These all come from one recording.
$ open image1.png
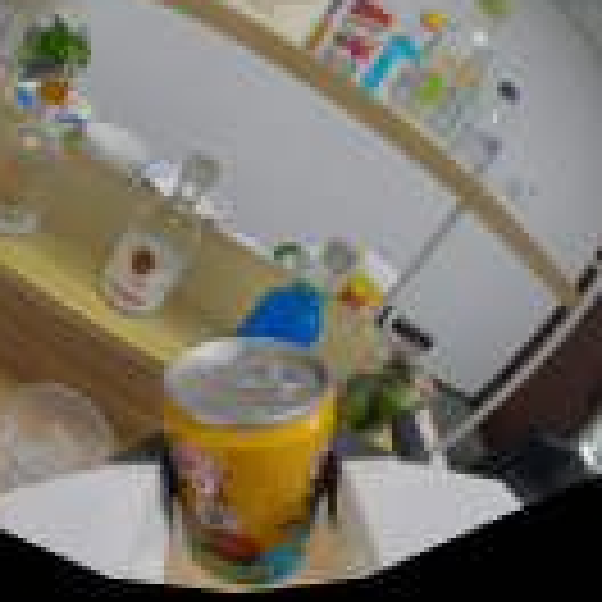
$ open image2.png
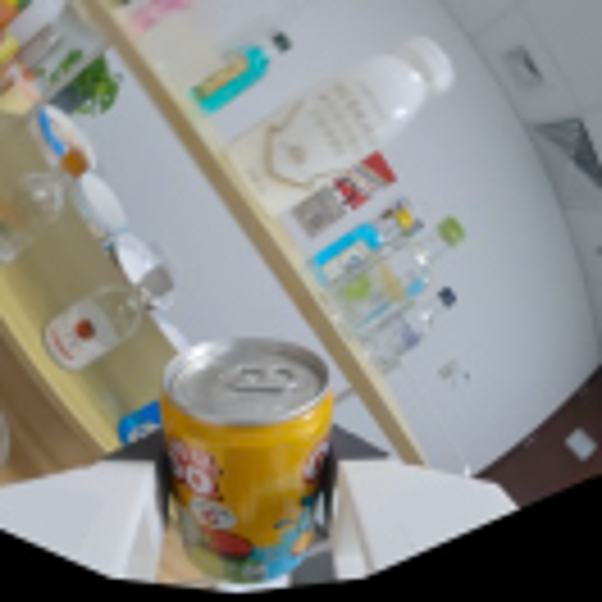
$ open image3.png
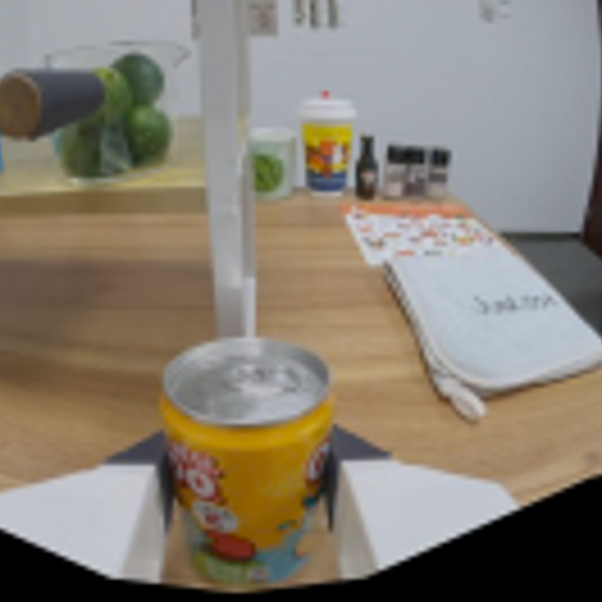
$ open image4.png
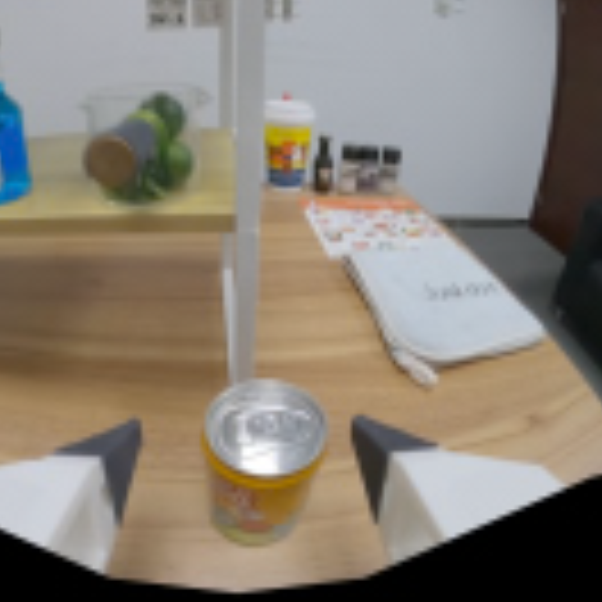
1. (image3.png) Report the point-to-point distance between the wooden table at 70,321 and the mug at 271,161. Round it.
Roughly 0.36 m in a straight line.
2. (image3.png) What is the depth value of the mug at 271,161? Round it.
It's about 0.54 m away.
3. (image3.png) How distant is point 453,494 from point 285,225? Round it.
Somewhere around 0.45 m.
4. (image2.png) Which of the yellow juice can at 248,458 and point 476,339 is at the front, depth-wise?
The yellow juice can at 248,458 is closest.
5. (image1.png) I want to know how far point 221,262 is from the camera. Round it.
Estimated at 0.33 m.
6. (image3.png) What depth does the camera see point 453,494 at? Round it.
0.08 m.
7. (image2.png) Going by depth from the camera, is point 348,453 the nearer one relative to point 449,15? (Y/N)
Y
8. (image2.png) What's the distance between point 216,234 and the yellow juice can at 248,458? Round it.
About 1.98 m apart.
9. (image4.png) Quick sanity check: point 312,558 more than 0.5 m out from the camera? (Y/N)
N
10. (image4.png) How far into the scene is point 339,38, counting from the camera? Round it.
Approximately 1.67 m.
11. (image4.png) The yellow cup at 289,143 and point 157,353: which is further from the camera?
The yellow cup at 289,143 lies farther out.
